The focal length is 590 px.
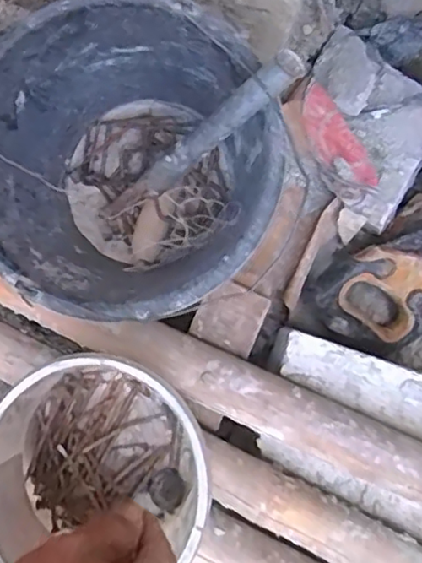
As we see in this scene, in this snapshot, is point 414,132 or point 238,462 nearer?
point 238,462

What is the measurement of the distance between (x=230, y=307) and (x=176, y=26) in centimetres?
25.6

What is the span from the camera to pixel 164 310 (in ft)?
1.546

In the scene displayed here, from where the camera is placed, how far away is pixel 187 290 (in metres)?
0.472

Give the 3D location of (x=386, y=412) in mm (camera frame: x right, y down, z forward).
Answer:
(147, 105, 569)

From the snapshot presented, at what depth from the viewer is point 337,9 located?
0.701 meters

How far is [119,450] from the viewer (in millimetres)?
506

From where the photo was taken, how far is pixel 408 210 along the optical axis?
28.88 inches

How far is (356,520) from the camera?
0.533 m

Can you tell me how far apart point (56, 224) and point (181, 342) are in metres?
0.195

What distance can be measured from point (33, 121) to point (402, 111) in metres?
0.413

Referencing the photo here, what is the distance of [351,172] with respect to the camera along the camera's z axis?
645 millimetres

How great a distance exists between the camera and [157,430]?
20.32 inches

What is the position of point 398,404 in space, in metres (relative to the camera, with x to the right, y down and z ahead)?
(0.158, 0.099, 0.570)

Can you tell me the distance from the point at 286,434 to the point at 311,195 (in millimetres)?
264

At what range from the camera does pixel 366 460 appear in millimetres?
517

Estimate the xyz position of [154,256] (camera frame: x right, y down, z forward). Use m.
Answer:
(-0.061, -0.029, 0.623)

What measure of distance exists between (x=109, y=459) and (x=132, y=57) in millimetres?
368

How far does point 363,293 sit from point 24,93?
43.9cm
